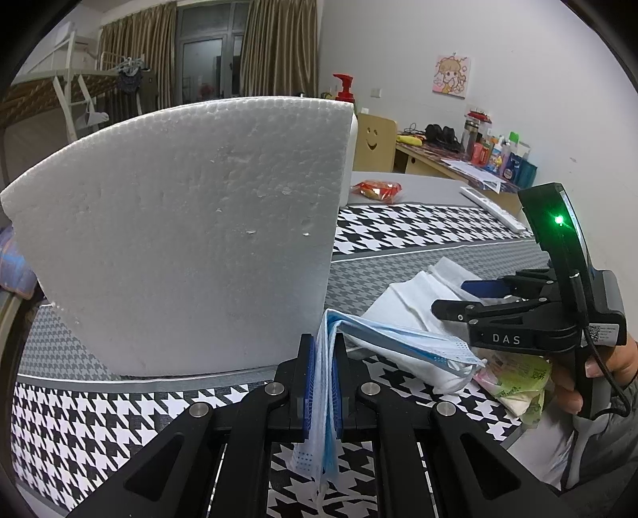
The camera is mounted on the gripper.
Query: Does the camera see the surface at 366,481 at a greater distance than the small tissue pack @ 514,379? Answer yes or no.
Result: no
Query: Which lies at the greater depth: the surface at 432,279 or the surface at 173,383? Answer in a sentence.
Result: That would be the surface at 432,279.
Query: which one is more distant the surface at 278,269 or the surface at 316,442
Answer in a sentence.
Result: I'd go with the surface at 278,269.
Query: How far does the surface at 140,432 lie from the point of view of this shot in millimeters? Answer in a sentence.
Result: That's 108 millimetres.
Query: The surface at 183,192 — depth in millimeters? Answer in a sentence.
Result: I'd estimate 70 millimetres.
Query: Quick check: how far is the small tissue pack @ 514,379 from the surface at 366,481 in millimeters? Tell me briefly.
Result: Straight line: 135 millimetres.
